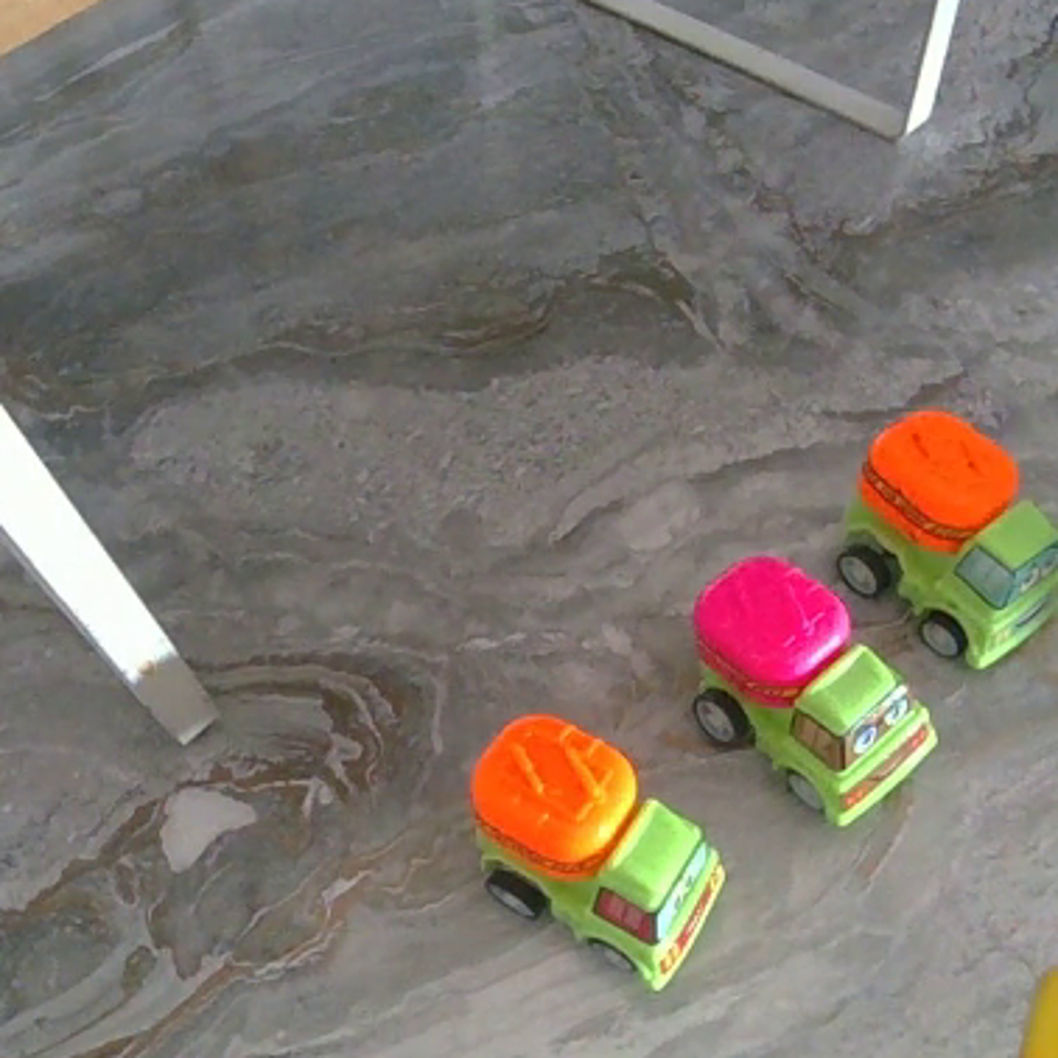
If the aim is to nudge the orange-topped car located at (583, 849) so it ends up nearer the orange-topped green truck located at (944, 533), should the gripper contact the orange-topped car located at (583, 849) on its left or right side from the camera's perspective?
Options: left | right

left

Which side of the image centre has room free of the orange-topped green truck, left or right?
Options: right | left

left

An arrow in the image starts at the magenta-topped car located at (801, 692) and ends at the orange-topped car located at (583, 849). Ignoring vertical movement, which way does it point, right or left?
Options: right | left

left

